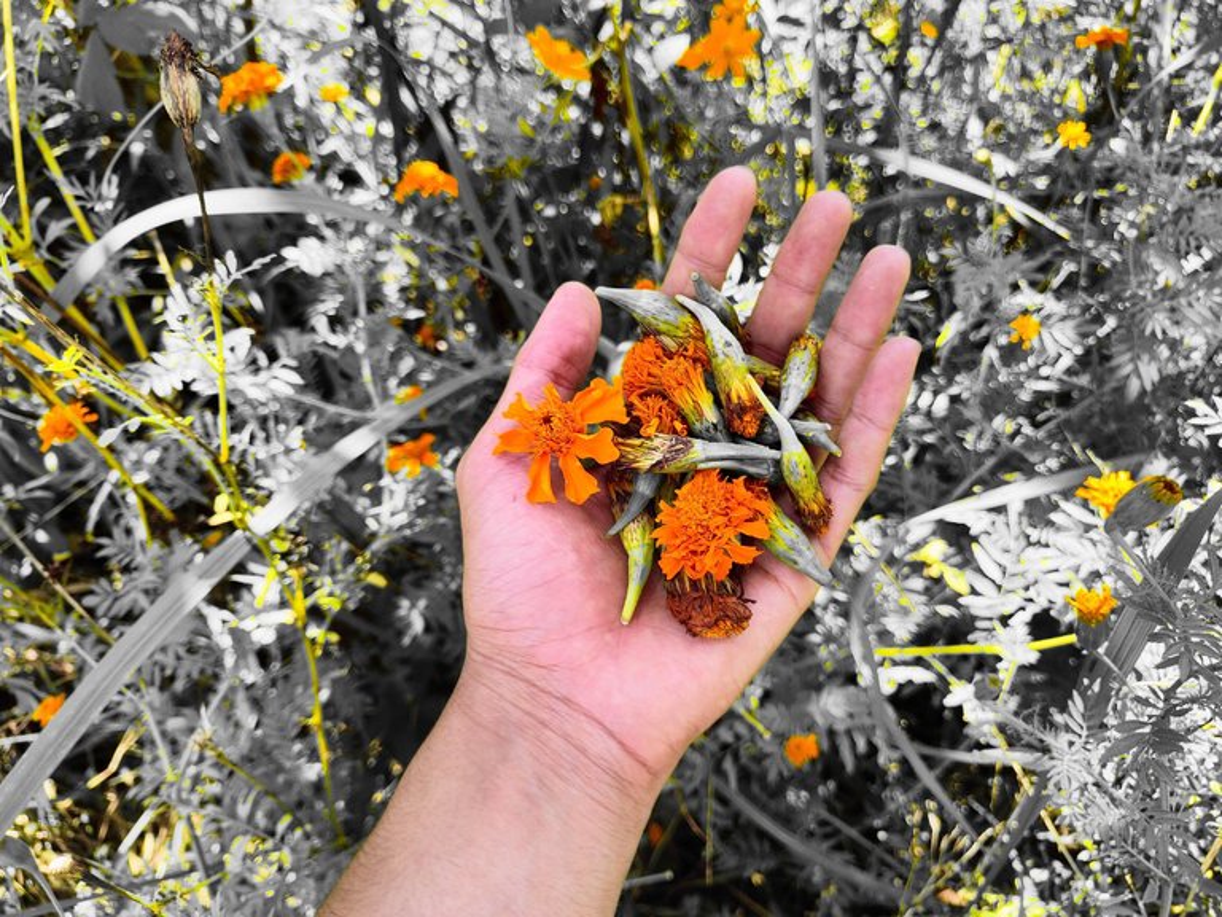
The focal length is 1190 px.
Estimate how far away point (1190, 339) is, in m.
0.35
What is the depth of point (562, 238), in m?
0.46
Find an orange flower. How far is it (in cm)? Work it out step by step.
Pixel: (565, 438)
Endpoints: (527, 489), (619, 386)
Apparent span = sqrt((619 - 527)**2 + (489 - 386)**2) = 138 px
Real span ~ 3.6 cm
Depth = focal length * real span / apparent span = 1190 * 3.6 / 138 = 31.0 cm
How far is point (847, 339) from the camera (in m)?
0.35
